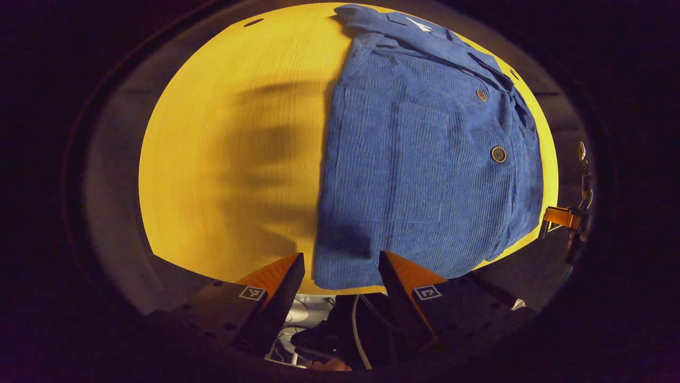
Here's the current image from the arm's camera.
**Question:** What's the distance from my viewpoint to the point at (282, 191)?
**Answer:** Approx. 14.4 cm

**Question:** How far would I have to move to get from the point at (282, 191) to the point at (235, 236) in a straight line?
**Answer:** Approx. 7.7 cm

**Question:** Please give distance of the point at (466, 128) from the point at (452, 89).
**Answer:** Approx. 6.5 cm

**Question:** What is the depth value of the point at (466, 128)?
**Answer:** Approx. 14.8 cm

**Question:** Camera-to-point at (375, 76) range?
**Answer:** Approx. 13.0 cm

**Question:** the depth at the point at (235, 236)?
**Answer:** Approx. 14.7 cm

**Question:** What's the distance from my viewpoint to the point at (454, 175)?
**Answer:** Approx. 15.2 cm

